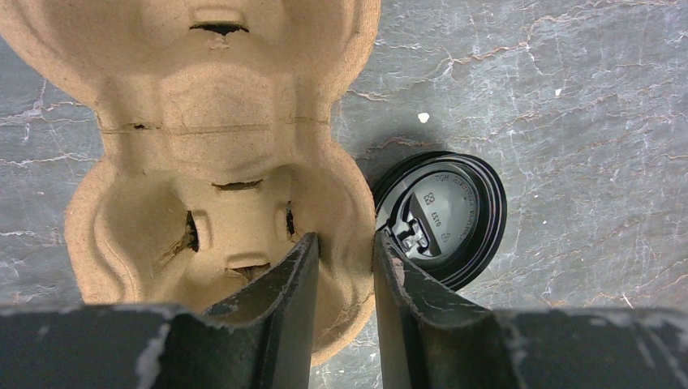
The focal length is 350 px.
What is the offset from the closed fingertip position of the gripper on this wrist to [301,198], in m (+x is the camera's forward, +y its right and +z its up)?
(0.010, -0.020, 0.018)

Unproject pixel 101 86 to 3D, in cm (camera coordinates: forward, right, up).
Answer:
(10.4, -7.5, 3.3)

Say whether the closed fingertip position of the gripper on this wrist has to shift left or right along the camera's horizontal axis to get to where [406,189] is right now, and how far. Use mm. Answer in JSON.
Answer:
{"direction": "right", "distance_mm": 34}

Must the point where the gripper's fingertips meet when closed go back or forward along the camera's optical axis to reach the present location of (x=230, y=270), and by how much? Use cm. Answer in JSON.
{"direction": "forward", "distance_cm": 2.4}

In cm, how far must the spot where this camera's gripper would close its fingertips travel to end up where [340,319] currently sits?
3.5

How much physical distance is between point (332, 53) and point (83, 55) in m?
0.076

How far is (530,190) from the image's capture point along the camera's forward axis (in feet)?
0.829

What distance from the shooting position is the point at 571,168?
25.7 centimetres

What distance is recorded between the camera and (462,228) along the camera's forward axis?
0.227 metres

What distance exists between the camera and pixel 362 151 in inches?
8.21

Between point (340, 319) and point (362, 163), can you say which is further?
point (362, 163)

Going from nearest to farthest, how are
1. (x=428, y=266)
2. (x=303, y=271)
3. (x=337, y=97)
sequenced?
(x=303, y=271) → (x=337, y=97) → (x=428, y=266)

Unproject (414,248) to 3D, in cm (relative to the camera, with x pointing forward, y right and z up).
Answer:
(21.9, 4.1, -3.3)

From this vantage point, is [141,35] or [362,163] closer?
[141,35]

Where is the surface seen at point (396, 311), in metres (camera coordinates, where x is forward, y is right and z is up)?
(0.074, 0.010, -0.025)

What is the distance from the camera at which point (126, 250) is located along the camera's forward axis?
4.85 inches

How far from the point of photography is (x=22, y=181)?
0.551 ft

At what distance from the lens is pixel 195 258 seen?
0.547 feet

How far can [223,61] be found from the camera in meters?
0.114

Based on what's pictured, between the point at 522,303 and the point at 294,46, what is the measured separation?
0.272 m

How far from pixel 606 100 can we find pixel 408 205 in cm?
16.8

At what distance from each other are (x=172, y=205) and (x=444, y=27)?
17.0 cm

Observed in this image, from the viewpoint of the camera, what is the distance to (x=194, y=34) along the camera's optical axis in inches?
5.30

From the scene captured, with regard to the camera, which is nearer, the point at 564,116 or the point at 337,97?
the point at 337,97

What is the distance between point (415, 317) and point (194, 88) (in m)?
0.097

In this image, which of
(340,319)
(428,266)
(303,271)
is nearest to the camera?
(303,271)

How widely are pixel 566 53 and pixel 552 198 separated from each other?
0.335 ft
